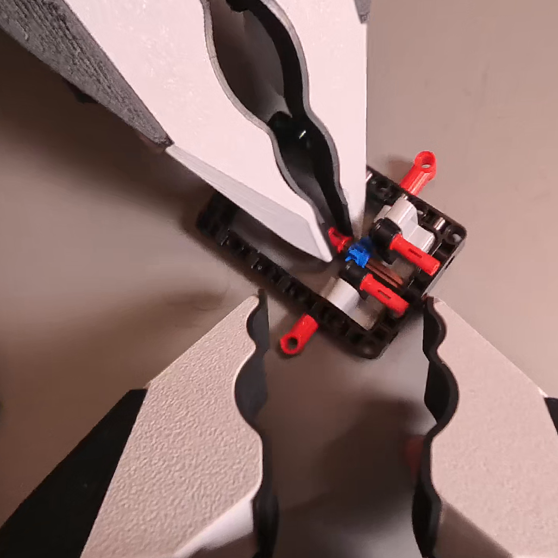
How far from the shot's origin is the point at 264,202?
0.14 meters

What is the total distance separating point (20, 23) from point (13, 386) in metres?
0.15

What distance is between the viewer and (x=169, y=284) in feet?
0.63

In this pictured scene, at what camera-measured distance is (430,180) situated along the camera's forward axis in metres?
0.16

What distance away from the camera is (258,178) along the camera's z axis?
13.2 cm

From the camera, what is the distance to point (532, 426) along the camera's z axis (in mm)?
74

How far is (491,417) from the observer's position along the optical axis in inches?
3.03

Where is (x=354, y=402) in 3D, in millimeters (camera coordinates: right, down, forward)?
(28, 46, 151)

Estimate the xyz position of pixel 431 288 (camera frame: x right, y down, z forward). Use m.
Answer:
(0.055, 0.004, 0.151)

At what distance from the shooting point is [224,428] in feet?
0.27

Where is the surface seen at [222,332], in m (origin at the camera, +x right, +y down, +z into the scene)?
(-0.013, 0.015, 0.114)

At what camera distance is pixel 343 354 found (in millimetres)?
157

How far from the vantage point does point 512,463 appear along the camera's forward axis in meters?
0.07
